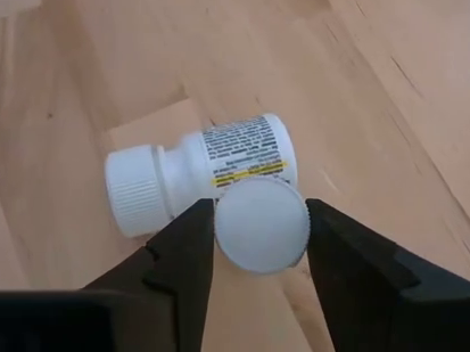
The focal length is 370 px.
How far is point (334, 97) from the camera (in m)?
0.181
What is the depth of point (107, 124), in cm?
16.9
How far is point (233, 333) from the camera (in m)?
0.144
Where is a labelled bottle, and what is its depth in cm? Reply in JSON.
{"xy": [207, 164], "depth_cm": 13.4}
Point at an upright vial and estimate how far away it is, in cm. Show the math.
Position in the image: (258, 231)
Opposite edges: (262, 177), (262, 273)
Size in pixels = 273 - 177 = 96 px
True size ≈ 2.5 cm
Distance = focal length * true size / size in pixels = 370 * 2.5 / 96 = 9.6 cm
